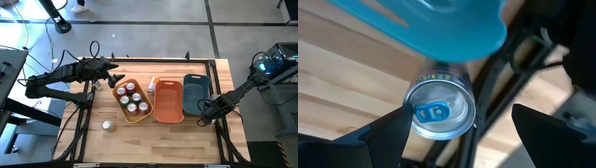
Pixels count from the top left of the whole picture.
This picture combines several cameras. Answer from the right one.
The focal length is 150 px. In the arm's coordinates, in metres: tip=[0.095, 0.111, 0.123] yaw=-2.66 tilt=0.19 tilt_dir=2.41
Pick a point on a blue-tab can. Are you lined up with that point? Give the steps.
Blue-tab can: pixel (439, 109)
Where the gripper would land: (464, 108)
Offset right in the image ≈ -0.019 m
Offset up in the image ≈ 0.003 m
Image right, in the arm's axes = (cos(yaw), sin(yaw)) = (cos(-2.66), sin(-2.66)) = (-0.886, -0.463)
Image up, in the arm's axes = (-sin(yaw), cos(yaw)) = (0.463, -0.886)
Move = offset right × image right + offset up × image up = -0.019 × (-0.886, -0.463) + 0.003 × (0.463, -0.886) = (0.018, 0.006) m
Goal = tip + move = (0.095, 0.111) + (0.018, 0.006) = (0.113, 0.117) m
Length of the move = √(0.018² + 0.006²) = 0.019 m
Lined up (within 0.02 m)? 0.019 < 0.02, so yes
